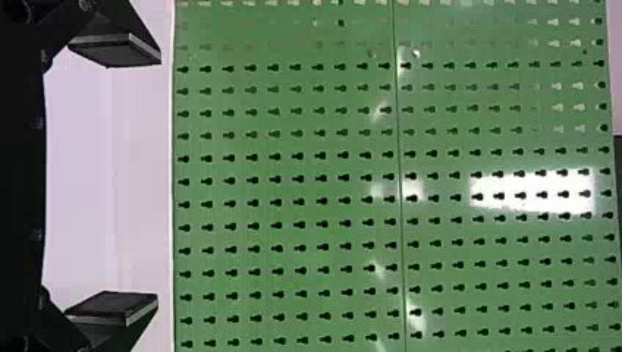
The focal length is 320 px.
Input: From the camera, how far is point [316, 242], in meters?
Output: about 0.617 metres
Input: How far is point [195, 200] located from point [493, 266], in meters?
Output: about 0.602 metres
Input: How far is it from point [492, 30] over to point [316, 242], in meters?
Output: about 0.571 metres
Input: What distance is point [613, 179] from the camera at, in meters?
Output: about 0.638 metres
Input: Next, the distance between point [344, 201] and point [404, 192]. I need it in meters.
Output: about 0.120 metres
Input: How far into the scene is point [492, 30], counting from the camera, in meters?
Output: about 0.655 metres
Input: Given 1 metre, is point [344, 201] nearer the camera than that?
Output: yep
